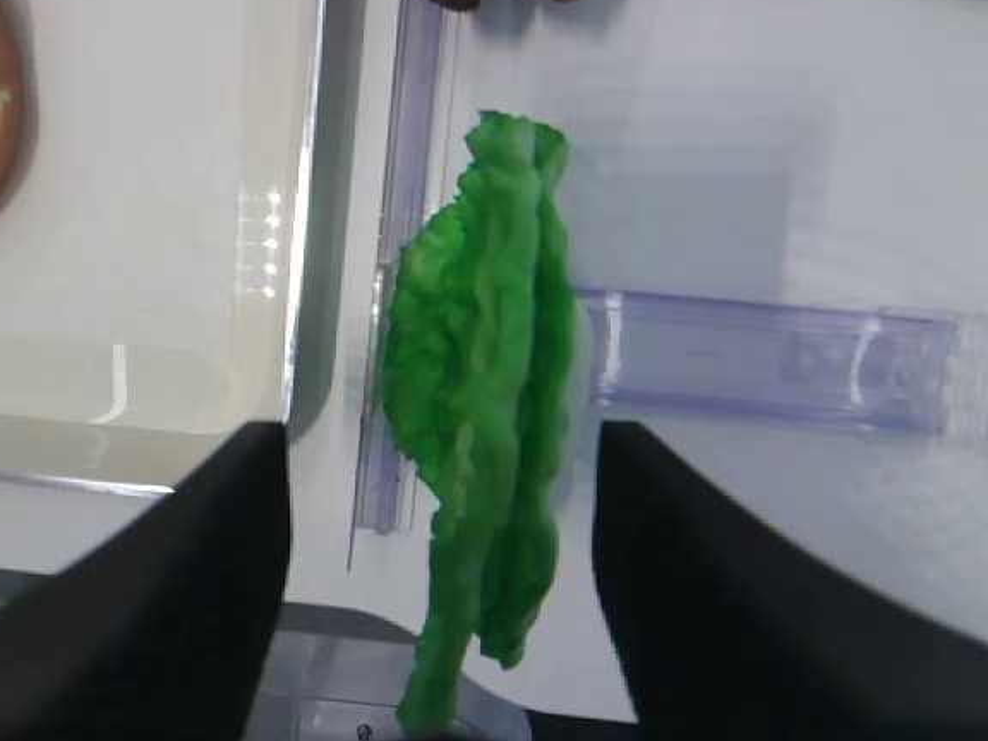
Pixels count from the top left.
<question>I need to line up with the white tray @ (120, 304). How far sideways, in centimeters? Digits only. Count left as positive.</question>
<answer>9.2</answer>
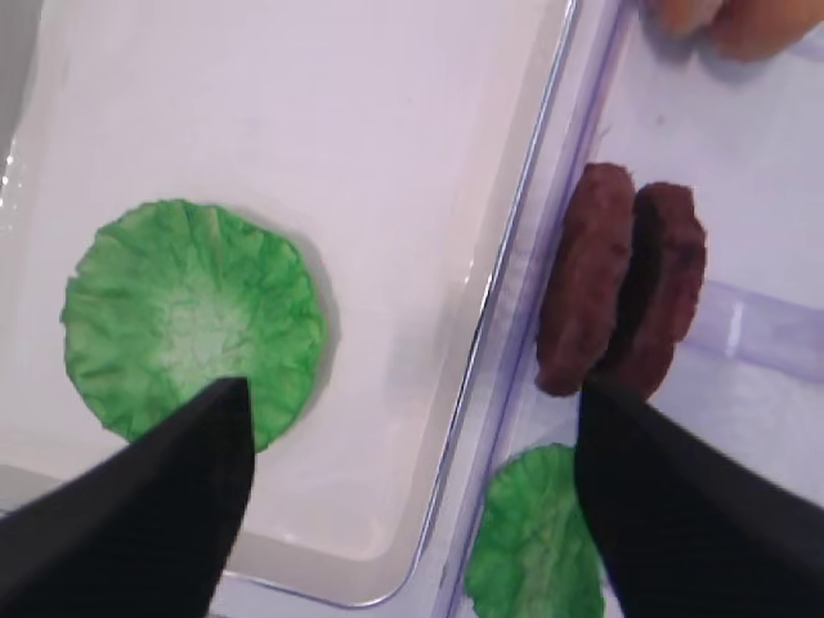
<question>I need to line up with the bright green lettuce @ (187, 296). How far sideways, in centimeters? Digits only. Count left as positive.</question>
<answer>10.5</answer>
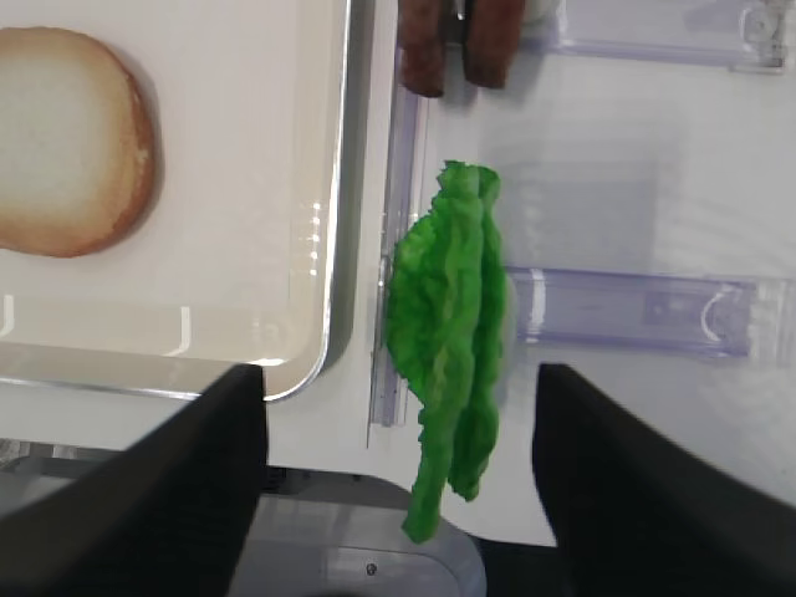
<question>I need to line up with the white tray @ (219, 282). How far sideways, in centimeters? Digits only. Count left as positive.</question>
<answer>8.2</answer>
